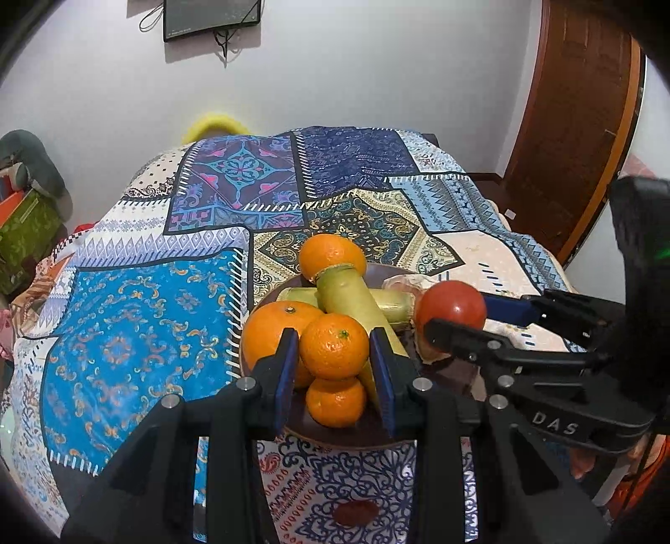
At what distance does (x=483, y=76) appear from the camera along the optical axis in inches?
43.25

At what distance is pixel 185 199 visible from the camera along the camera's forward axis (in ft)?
1.015

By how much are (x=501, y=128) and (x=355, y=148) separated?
6.023ft

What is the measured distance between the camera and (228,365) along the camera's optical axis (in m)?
0.178

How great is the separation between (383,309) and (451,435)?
0.478 ft

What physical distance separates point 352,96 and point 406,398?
132.4 cm

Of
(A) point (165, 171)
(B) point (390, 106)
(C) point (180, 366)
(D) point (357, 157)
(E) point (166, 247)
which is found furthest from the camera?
(B) point (390, 106)

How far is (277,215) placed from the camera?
13.58 inches

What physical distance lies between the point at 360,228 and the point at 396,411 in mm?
282

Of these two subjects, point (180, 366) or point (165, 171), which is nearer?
point (180, 366)

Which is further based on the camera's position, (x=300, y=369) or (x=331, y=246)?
(x=331, y=246)

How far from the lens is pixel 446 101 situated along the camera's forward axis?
47.19 inches

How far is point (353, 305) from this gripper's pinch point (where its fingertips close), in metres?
0.040

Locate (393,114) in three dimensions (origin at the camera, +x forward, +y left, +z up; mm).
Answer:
(1190, -310, 838)

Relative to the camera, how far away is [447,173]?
0.425 metres

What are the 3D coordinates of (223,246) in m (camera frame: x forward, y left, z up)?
(0.280, 0.132, 0.027)

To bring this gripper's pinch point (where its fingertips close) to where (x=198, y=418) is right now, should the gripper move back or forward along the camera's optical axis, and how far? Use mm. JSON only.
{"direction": "back", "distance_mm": 72}

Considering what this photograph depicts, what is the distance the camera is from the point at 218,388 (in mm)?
161

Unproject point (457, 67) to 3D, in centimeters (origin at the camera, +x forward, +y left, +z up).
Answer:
(102.9, -71.2, 118.3)

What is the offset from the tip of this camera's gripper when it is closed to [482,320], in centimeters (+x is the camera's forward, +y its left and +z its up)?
(1.2, -9.3, 0.3)

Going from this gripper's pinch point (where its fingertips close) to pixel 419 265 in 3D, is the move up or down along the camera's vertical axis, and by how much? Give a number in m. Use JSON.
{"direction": "up", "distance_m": 0.039}

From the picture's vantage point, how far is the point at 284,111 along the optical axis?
39.55 inches

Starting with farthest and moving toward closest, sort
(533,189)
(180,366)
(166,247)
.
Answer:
1. (533,189)
2. (166,247)
3. (180,366)

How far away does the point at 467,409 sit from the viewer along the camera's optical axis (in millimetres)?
63

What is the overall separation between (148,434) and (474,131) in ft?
6.506
